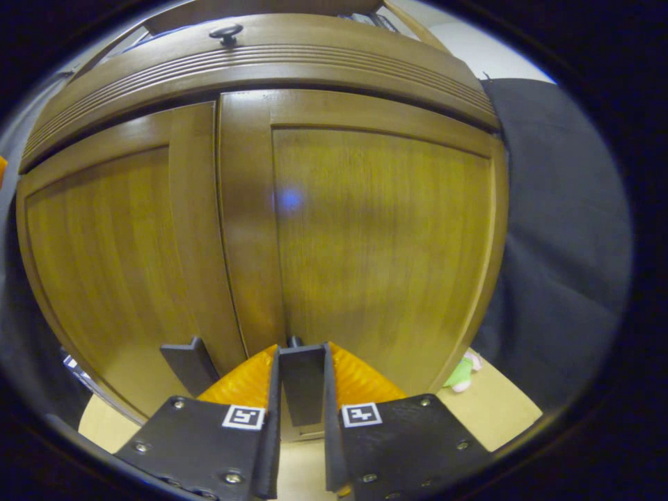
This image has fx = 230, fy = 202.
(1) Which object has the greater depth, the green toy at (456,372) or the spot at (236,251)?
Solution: green toy at (456,372)
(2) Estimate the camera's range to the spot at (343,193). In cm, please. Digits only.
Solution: 13.7
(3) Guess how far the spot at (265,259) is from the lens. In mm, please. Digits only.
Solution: 130
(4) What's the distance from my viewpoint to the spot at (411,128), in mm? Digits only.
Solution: 135
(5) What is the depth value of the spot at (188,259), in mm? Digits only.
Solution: 115
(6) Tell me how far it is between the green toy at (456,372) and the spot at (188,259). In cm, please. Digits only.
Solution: 58.7
